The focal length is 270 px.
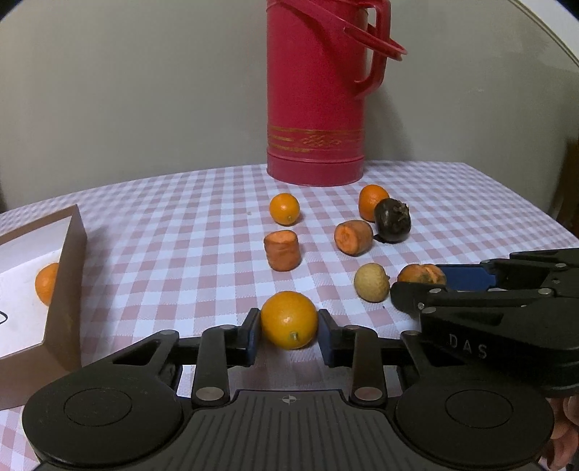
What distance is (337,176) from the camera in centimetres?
36.4

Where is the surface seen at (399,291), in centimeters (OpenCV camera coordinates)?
(7.4, 2.8, 17.0)

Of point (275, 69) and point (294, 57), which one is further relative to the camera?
point (275, 69)

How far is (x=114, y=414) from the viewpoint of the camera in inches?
1.77

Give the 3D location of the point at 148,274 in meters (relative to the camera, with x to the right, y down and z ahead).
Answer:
(-0.122, 0.021, 0.212)

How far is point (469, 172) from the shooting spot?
0.482 meters

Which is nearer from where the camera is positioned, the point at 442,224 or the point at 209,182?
the point at 442,224

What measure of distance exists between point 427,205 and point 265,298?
26.1 cm

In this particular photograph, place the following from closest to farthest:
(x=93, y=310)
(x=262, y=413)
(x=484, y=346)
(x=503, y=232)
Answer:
(x=262, y=413) → (x=484, y=346) → (x=93, y=310) → (x=503, y=232)

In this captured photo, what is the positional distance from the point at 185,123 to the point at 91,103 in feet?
0.675

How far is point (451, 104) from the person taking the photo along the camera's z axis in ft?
1.519

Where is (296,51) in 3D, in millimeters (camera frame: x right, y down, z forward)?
(9, -248, 273)

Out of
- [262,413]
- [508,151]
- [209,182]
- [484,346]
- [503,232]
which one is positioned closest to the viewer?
[262,413]

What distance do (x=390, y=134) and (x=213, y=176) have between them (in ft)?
1.169

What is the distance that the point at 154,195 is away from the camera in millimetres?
350

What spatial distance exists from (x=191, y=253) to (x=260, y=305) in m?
0.093

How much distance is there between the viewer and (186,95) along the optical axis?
39.3 cm

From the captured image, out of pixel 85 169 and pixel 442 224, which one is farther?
pixel 85 169

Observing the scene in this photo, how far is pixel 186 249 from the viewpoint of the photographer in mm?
242

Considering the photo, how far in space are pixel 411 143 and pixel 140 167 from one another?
556 millimetres

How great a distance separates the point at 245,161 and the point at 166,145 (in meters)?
0.156

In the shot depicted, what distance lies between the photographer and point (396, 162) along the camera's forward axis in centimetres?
48.2

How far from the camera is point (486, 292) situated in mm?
102
